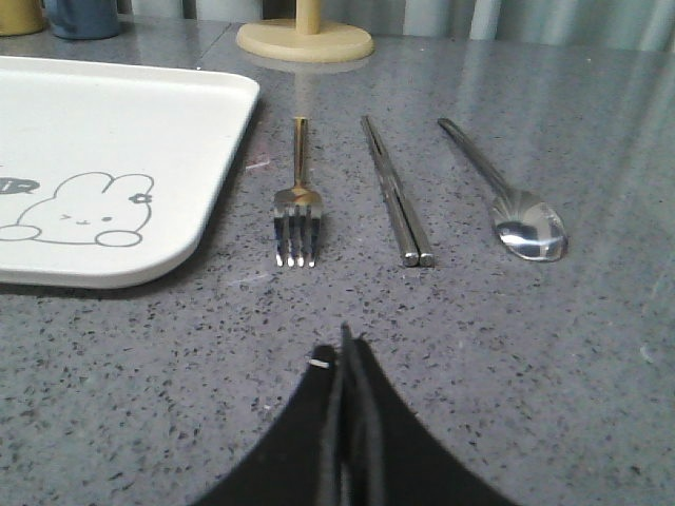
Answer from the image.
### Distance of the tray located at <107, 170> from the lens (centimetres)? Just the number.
29.8

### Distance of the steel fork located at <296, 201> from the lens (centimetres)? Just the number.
25.7

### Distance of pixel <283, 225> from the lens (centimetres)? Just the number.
24.6

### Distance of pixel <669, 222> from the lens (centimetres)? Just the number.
29.1

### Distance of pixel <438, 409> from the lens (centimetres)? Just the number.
17.4

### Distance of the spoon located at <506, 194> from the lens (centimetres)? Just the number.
29.3

